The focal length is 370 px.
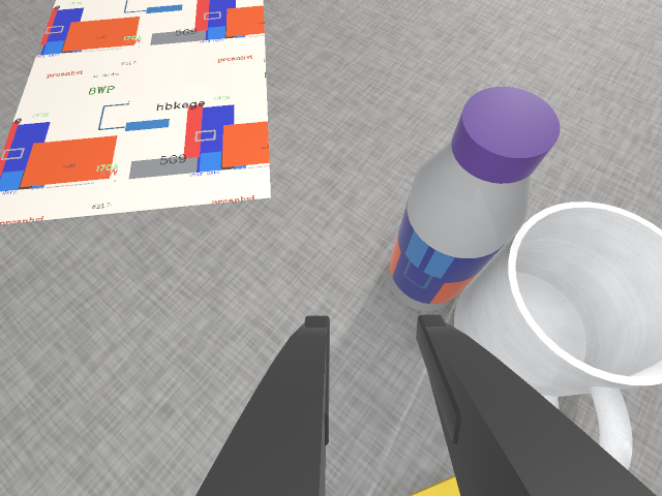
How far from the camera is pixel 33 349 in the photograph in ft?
0.741

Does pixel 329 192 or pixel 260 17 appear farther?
pixel 260 17

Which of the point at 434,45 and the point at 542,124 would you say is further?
the point at 434,45

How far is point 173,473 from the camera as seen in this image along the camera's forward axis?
19.6 cm

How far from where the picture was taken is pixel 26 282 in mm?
245

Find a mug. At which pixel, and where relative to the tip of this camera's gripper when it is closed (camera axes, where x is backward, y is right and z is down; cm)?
(578,305), offset (-12.4, 13.6, 1.3)

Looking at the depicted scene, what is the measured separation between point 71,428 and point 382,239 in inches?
8.39

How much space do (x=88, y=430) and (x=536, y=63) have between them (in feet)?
1.387

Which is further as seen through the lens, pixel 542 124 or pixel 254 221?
pixel 254 221

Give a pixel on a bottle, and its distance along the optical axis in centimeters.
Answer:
(470, 195), 13.2 centimeters

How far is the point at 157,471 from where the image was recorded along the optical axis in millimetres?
197

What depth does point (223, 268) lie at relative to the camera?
246 mm

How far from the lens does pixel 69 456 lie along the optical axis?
0.201 meters

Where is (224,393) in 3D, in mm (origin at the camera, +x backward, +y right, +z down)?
(-213, -61, 83)

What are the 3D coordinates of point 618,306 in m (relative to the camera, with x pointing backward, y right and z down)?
(-0.192, 0.149, 0.030)

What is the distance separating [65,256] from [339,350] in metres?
0.196

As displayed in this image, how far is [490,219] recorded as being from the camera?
0.136 meters

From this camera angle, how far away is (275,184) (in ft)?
0.897

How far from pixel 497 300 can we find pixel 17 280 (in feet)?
0.960
